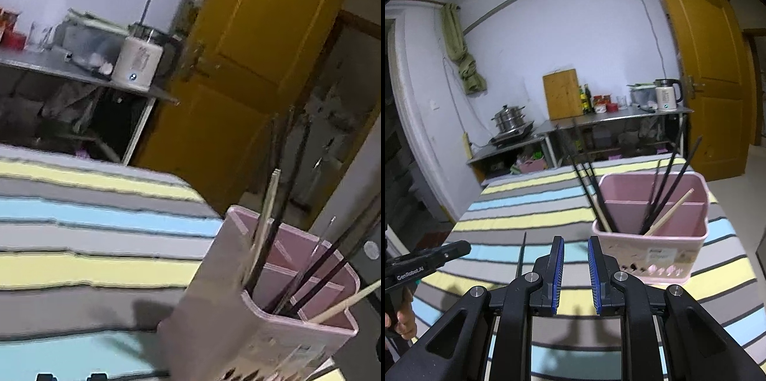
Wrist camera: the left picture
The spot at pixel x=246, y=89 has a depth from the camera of 1.82 meters.
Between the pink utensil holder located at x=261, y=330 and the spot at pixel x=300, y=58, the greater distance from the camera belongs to the spot at pixel x=300, y=58.
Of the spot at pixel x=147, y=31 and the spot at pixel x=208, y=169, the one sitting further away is the spot at pixel x=208, y=169.
